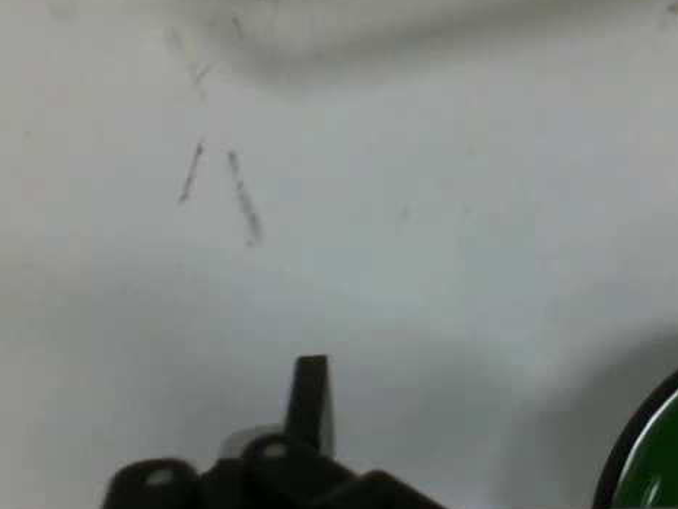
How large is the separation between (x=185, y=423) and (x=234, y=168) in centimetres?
9.7

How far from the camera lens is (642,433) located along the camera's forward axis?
0.262 meters

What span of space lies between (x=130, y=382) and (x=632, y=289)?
0.181 m

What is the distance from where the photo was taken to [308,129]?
0.339 m

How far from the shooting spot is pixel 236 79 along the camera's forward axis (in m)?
0.350

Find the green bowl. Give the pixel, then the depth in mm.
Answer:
(662, 455), 263 mm

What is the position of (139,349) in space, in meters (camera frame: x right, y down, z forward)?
(-0.073, 0.035, 0.326)

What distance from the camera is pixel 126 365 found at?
32.5 centimetres

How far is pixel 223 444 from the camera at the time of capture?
31.0 centimetres

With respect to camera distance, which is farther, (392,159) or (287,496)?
(392,159)

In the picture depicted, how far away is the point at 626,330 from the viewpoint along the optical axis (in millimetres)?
299

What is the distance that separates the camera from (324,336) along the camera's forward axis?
1.036 ft

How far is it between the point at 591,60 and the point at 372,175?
9.2 centimetres

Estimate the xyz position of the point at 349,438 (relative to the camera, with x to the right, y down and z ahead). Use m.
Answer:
(0.004, 0.064, 0.304)

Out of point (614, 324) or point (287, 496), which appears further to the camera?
point (614, 324)

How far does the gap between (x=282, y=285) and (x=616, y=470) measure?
13.2 centimetres

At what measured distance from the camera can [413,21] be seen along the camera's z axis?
344 mm
